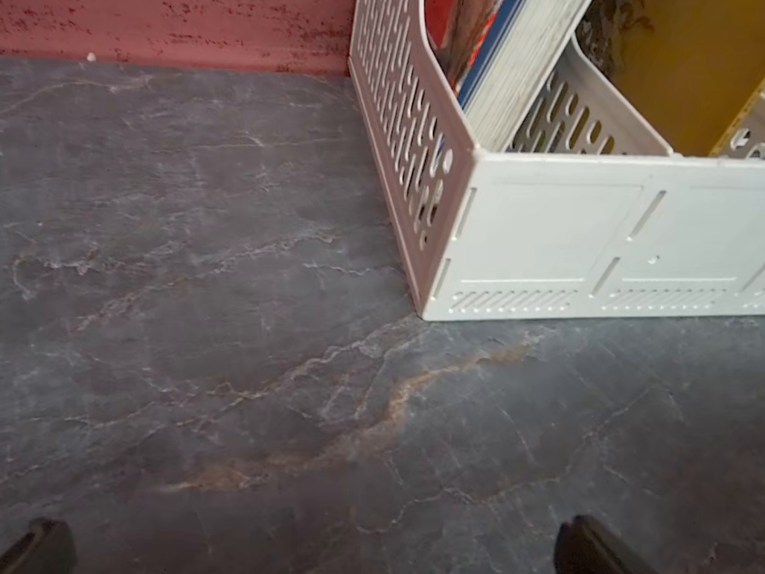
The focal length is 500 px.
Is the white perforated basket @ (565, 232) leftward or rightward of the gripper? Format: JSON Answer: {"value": "right"}
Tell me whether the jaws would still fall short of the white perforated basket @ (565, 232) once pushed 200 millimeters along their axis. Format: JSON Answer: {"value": false}
